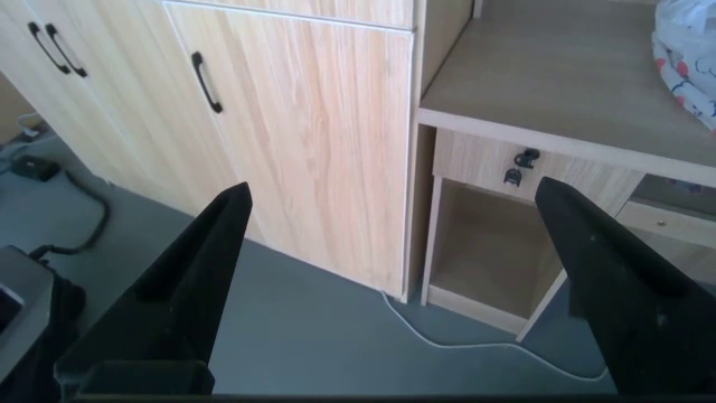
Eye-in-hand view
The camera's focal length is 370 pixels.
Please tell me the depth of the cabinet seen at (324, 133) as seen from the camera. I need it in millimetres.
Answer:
about 676 mm
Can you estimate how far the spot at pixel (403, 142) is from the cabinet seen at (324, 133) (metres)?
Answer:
about 0.151 m
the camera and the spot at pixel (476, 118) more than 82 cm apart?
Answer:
no
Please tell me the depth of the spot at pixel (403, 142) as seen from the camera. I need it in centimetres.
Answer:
about 61.9 cm
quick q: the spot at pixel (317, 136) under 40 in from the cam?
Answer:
yes
